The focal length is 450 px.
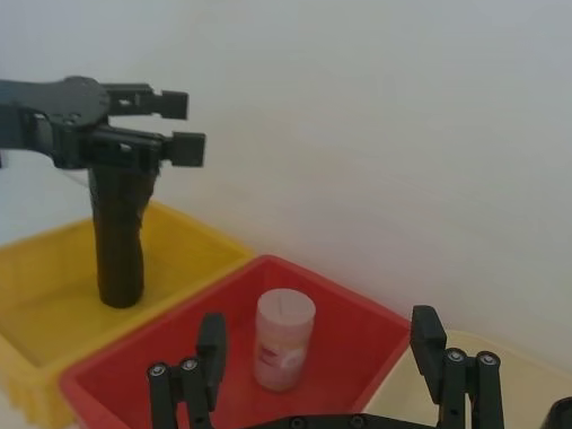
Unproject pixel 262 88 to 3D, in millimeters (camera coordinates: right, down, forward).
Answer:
(-25, -135, 478)

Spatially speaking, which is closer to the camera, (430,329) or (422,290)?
(430,329)

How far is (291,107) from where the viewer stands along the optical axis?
1.525 feet

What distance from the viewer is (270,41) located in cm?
45.2

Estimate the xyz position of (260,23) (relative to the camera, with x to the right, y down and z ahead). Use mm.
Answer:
(-26, -193, 451)

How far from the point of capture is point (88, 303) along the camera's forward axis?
452mm

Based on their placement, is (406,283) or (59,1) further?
(59,1)

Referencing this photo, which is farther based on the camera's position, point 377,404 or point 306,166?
point 306,166

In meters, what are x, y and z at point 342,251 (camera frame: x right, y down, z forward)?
(0.061, 0.040, 0.476)

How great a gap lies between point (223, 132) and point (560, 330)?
0.40m

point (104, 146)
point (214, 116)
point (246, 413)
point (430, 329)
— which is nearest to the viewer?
point (430, 329)

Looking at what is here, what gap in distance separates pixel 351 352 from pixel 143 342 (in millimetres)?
196

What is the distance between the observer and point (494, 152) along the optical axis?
35.5cm

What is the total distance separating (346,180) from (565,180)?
194 mm

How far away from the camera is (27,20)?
2.188 feet

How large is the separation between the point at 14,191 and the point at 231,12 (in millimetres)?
389

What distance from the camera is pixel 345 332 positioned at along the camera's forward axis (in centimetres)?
42.9

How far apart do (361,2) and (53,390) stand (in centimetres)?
38.9

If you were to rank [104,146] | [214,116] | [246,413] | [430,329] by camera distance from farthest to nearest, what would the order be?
[214,116] → [246,413] → [104,146] → [430,329]

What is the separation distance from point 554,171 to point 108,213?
363mm

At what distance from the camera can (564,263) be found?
34.5 cm

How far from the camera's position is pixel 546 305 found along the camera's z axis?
0.36 metres

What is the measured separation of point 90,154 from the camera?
29.3cm
